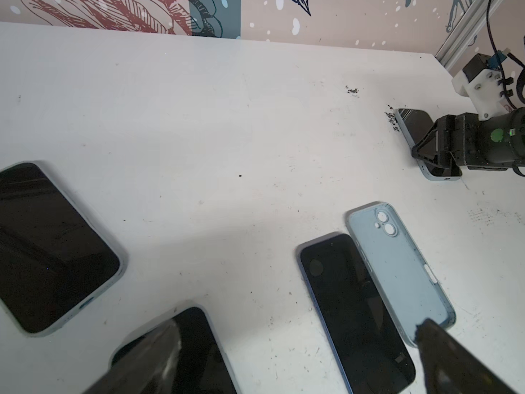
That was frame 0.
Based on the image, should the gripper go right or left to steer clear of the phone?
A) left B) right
A
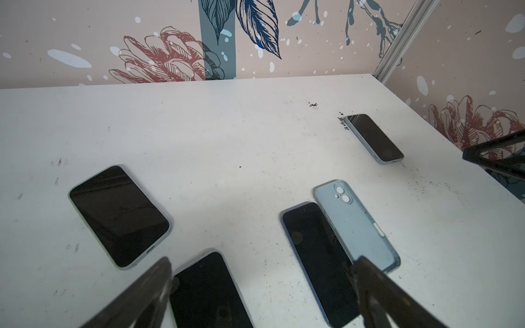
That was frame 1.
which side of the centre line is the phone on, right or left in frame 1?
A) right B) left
B
